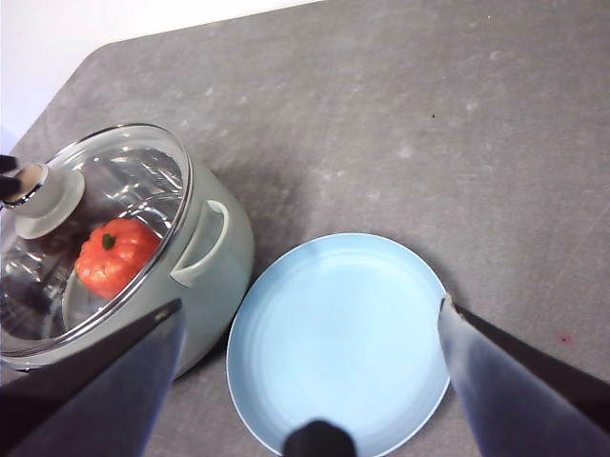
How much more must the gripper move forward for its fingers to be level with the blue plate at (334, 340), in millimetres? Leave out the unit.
206
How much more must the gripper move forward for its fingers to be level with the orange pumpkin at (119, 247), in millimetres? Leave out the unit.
245
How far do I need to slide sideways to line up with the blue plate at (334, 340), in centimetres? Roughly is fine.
right: 2
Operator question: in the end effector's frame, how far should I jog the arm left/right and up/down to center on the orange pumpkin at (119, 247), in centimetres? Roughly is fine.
left: 18 and down: 9
